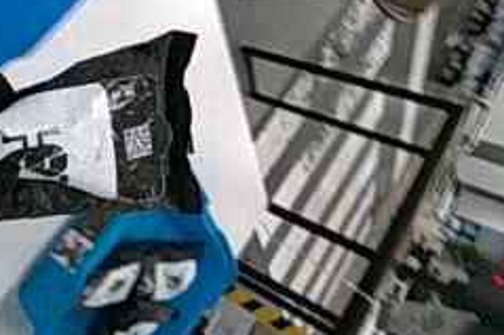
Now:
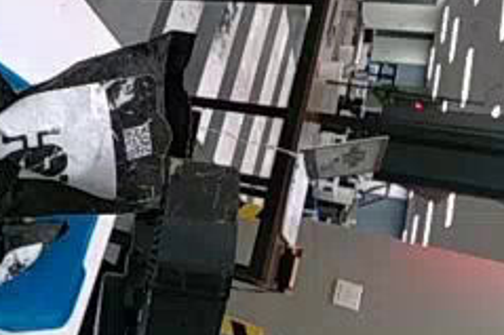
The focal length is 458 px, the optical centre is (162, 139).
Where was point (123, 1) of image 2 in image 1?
hidden
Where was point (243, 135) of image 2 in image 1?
[303, 252]
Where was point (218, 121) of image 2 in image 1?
[283, 231]
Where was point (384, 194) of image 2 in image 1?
out of view
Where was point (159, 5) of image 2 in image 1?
[264, 108]
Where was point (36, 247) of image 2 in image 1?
[153, 326]
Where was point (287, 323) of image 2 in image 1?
out of view
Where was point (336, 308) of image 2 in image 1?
out of view
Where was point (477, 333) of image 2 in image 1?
out of view
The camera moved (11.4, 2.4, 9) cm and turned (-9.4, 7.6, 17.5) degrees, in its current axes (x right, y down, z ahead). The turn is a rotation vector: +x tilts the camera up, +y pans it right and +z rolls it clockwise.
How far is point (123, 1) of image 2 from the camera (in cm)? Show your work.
Match in image 1: hidden, so can't triangulate
Depth by eye ≈ 213.4 cm
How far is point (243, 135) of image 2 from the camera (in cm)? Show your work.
Match in image 1: (303, 252)
Lens distortion: small
Corrected for the turn = (303, 252) rotated by (9.4, -7.6, -17.5) degrees = (252, 138)
Parallax in x = 252 − 243 = 9 px, too small to triangulate
Depth by eye ≈ 440.3 cm
